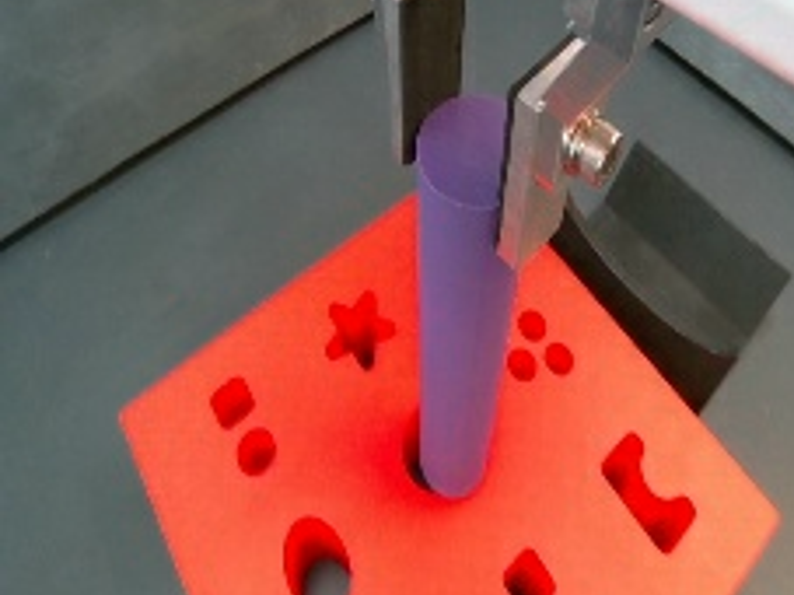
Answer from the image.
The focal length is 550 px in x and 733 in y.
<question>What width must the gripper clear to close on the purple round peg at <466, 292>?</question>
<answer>around 2.7 cm</answer>
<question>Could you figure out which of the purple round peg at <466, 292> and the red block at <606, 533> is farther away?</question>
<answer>the red block</answer>
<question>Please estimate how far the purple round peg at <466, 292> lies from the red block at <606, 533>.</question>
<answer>around 14.8 cm</answer>
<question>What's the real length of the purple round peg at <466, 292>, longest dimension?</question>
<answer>around 14.1 cm</answer>
